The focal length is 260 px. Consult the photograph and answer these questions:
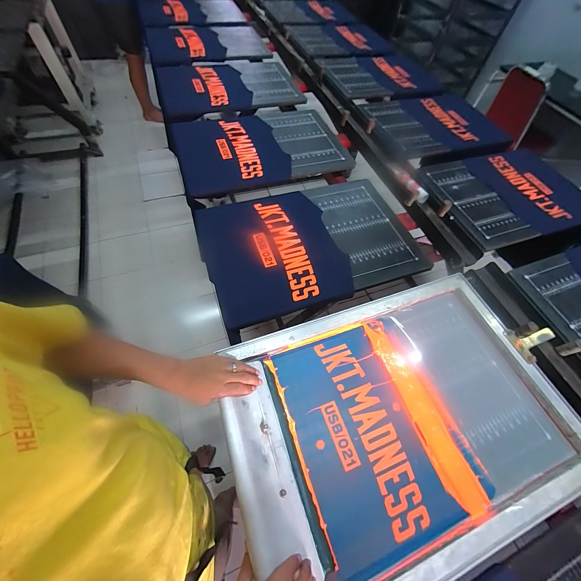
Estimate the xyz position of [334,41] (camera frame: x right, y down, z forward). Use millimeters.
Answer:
(234, -1317, 1386)

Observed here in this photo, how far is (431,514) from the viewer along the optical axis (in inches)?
17.98

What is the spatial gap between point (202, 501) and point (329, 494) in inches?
8.52

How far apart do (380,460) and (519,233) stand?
0.817 m

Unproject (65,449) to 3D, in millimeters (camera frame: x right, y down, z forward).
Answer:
(-187, 132, 218)

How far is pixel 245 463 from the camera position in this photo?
42.1cm

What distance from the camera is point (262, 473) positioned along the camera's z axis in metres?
0.430

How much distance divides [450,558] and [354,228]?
72.1 centimetres

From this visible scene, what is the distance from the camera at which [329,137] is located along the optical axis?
1016 millimetres

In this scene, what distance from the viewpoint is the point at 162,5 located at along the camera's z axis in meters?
1.396

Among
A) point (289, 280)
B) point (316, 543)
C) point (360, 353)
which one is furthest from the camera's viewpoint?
point (289, 280)

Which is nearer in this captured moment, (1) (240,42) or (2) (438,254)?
(2) (438,254)

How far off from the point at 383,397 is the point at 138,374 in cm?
46.7

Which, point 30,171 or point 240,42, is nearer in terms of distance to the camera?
point 240,42

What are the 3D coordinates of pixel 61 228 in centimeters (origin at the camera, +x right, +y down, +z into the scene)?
(-139.9, -37.6, 160.2)

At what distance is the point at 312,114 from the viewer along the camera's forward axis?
105.8 centimetres

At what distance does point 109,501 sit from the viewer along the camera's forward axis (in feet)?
0.795

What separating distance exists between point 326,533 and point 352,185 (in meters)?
0.896

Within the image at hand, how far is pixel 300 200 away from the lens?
2.703 feet

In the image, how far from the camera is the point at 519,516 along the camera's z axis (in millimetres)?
440

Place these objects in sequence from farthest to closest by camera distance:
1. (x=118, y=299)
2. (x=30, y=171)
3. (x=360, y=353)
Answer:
1. (x=30, y=171)
2. (x=118, y=299)
3. (x=360, y=353)

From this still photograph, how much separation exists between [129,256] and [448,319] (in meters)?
1.692

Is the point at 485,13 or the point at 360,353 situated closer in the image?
the point at 360,353
